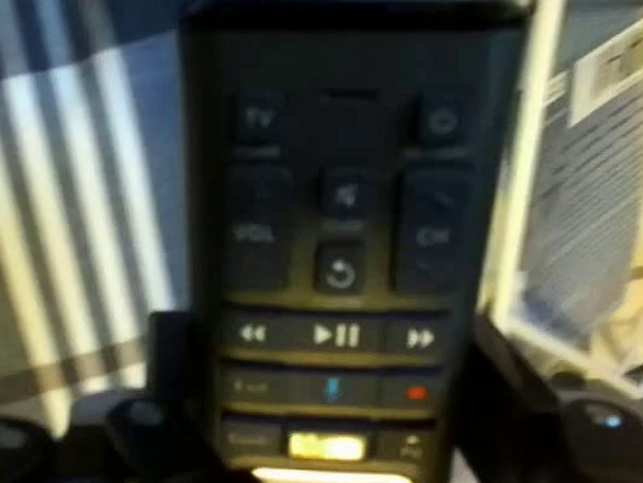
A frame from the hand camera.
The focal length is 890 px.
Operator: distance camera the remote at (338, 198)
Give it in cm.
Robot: Approximately 14.1 cm.
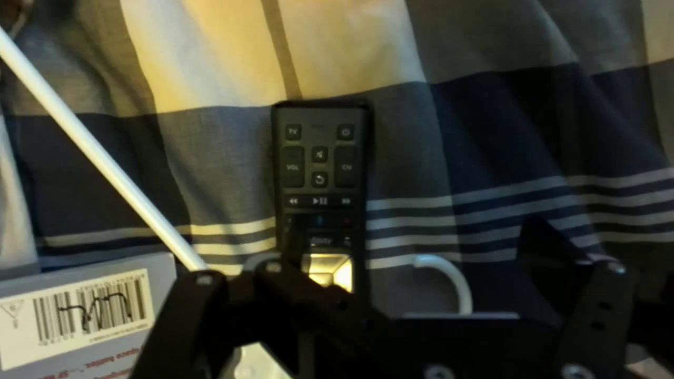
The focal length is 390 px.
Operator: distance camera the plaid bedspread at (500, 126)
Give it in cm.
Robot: Approximately 20.5 cm.
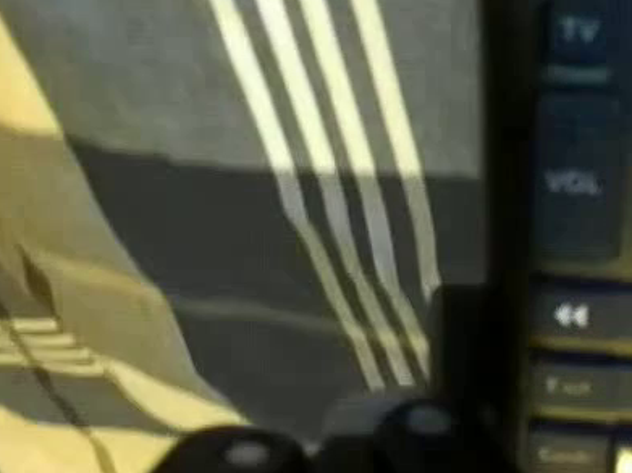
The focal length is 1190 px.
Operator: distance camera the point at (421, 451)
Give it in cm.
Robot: Approximately 11.8 cm.
